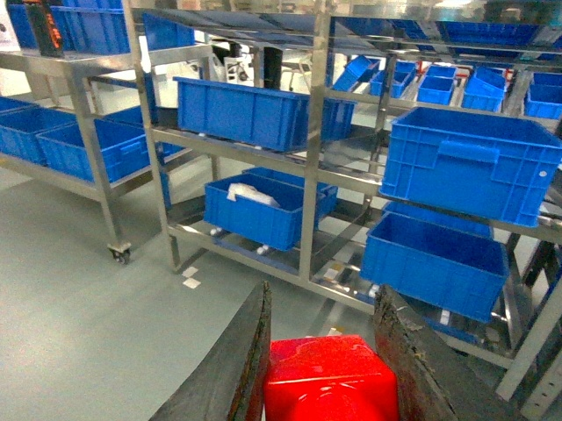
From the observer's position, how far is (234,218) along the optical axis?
1406 millimetres

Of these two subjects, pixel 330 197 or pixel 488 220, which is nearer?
pixel 488 220

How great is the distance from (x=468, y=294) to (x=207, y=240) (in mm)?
930

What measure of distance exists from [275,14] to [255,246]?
0.92 metres

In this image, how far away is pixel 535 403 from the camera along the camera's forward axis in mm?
1050

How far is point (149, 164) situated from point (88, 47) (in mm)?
546

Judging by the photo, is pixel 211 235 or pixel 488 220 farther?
pixel 211 235

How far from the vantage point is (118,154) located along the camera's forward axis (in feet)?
4.95

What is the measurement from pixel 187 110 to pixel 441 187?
0.87 metres

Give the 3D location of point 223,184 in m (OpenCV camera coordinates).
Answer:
(-0.268, -0.152, 1.532)

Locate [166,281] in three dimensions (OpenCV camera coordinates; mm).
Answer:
(-525, 275, 1559)

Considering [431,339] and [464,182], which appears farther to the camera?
[464,182]

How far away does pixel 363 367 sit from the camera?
3.01 inches

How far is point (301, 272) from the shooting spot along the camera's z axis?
119.1cm

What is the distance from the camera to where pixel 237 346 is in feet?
0.24

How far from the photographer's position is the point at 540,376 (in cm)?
100.6

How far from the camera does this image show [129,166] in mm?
1580
